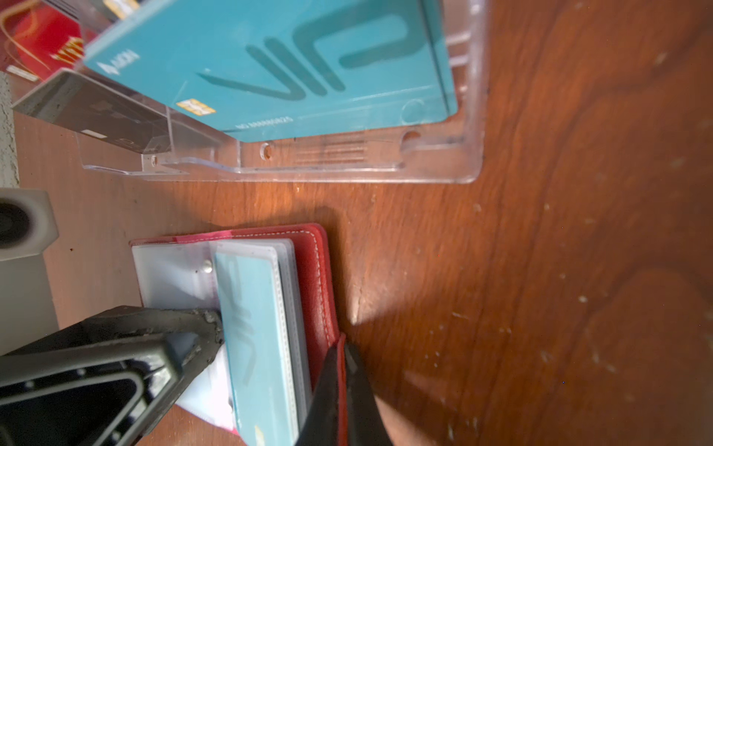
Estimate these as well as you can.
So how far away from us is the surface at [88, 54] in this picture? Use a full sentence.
The surface at [88, 54] appears at a camera distance of 0.065 m.
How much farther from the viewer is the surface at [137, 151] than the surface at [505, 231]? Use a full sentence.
The extra depth of the surface at [137, 151] over the surface at [505, 231] is 0.091 m.
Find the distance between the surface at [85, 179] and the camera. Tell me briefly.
The scene depth at the surface at [85, 179] is 0.232 m.
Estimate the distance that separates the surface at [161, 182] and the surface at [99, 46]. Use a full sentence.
The distance separating the surface at [161, 182] and the surface at [99, 46] is roughly 0.115 m.
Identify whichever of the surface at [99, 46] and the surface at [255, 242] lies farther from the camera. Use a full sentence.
Between the surface at [255, 242] and the surface at [99, 46], the one that lies farther from the camera is the surface at [255, 242].
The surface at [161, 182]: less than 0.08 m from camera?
no
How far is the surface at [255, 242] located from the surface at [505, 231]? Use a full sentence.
As the crow flies, the surface at [255, 242] to the surface at [505, 231] is 0.086 m.
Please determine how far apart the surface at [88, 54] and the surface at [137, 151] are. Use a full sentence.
A string stretched from the surface at [88, 54] to the surface at [137, 151] would measure 0.114 m.
